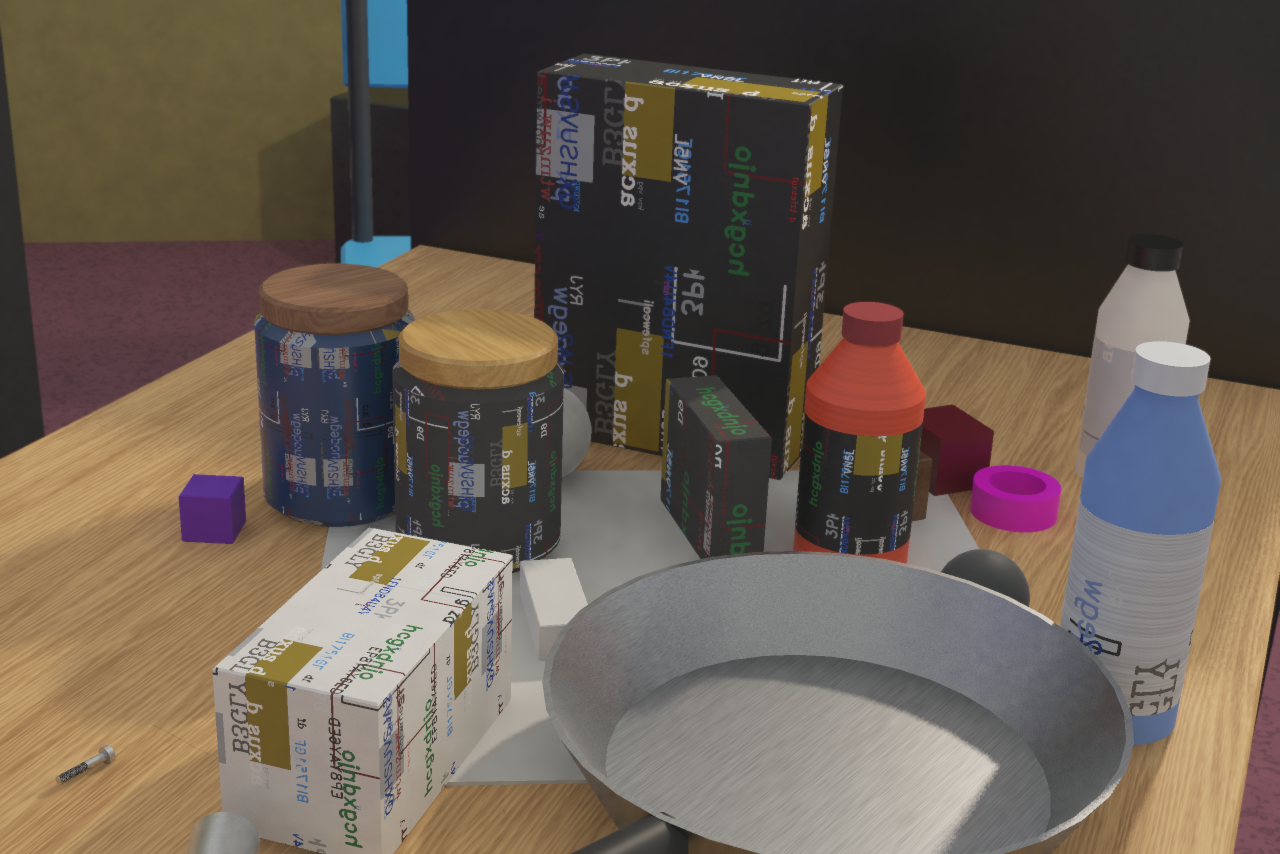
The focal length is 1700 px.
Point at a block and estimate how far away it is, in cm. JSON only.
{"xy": [212, 509], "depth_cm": 88.8}
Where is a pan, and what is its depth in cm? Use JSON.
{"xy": [832, 711], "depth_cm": 75.8}
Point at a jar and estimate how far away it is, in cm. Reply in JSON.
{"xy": [479, 432], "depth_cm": 83.1}
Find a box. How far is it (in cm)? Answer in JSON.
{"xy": [714, 467], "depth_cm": 86.1}
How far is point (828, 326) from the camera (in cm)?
124.9
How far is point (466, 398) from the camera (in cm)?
82.6
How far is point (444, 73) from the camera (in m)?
1.338
